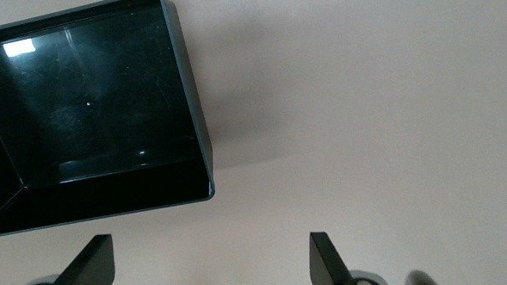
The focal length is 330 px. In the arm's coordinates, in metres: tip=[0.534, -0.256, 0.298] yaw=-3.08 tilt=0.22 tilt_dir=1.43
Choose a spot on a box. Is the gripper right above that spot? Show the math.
Box: pixel (189, 93)
Spot straight below the gripper: (233, 87)
Offset right in the image ≈ -0.044 m
Offset up in the image ≈ 0.015 m
Image right, in the arm's axes = (cos(yaw), sin(yaw)) = (cos(-3.08), sin(-3.08)) = (-0.998, -0.062)
Image up, in the arm's axes = (-sin(yaw), cos(yaw)) = (0.062, -0.998)
Move = offset right × image right + offset up × image up = -0.044 × (-0.998, -0.062) + 0.015 × (0.062, -0.998) = (0.045, -0.012) m
New position = tip + move = (0.534, -0.256) + (0.045, -0.012) = (0.579, -0.268) m
Distance to move = √(0.045² + (-0.012)²) = 0.047 m
Lined up (within 0.02 m)? 0.047 ≥ 0.02, so no
